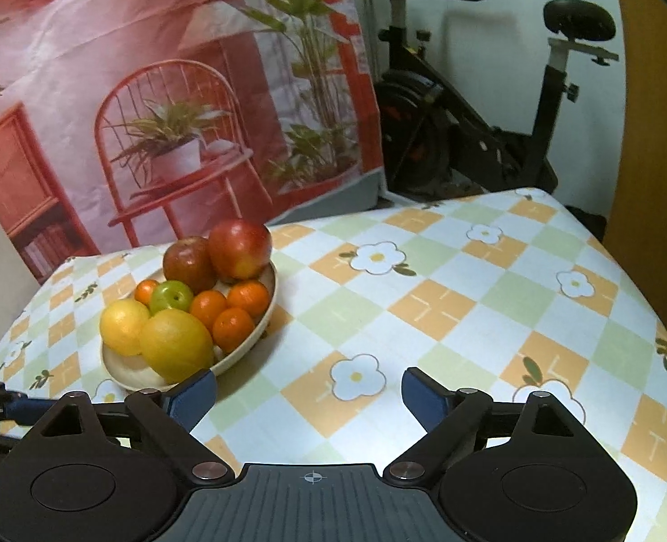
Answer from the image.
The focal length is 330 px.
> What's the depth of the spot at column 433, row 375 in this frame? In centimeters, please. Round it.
About 22 centimeters.
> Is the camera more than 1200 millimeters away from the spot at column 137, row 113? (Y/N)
N.
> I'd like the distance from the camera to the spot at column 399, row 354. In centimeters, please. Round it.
About 24 centimeters.
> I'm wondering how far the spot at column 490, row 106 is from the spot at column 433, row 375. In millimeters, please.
About 1259 millimeters.
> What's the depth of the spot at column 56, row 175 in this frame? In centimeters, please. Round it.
About 60 centimeters.
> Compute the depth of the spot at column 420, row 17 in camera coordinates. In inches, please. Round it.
About 42 inches.
